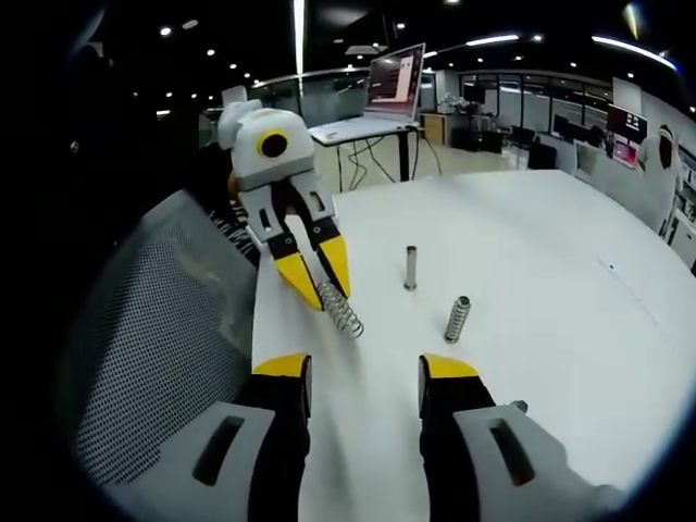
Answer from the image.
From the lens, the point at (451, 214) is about 0.42 meters away.
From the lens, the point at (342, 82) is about 3.99 meters away.
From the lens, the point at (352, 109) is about 4.29 meters away.
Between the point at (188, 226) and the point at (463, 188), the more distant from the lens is the point at (463, 188).
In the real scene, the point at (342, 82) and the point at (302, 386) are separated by 5.52 meters, point to point.
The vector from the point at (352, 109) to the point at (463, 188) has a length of 4.85 meters.
